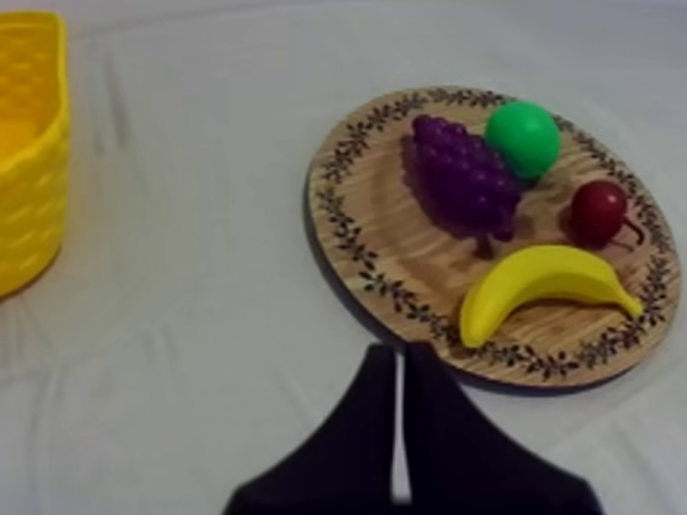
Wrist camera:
How far from the camera would you say the spot at pixel x=239, y=384 is?
From where the picture was taken, the spot at pixel x=239, y=384 is about 33.8 cm away.
Tell me the distance from the viewpoint to the grapes at x=466, y=175.
Seen from the camera, the grapes at x=466, y=175 lies at a depth of 41.1 cm.
Need the farther of the spot at pixel x=649, y=104 and the pear at x=524, y=136 from the camera.
Of the spot at pixel x=649, y=104 and the pear at x=524, y=136, the one farther from the camera is the spot at pixel x=649, y=104.
What depth does the camera see the spot at pixel x=547, y=127 at?
From the viewpoint of this photo, the spot at pixel x=547, y=127 is 45.2 cm away.
How far is the pear at x=524, y=136 to the grapes at x=466, y=175?
The estimated distance from the grapes at x=466, y=175 to the pear at x=524, y=136 is 8.2 cm.
depth check: the spot at pixel x=169, y=126 beyond the spot at pixel x=362, y=59?
no
Tell me the distance between the spot at pixel x=239, y=384 and the spot at pixel x=547, y=127.
Straight-line distance, the spot at pixel x=239, y=384 to the spot at pixel x=547, y=127: 32.5 cm.
Give the depth of the spot at pixel x=553, y=101 relative to the camera.
The depth of the spot at pixel x=553, y=101 is 59.5 cm.
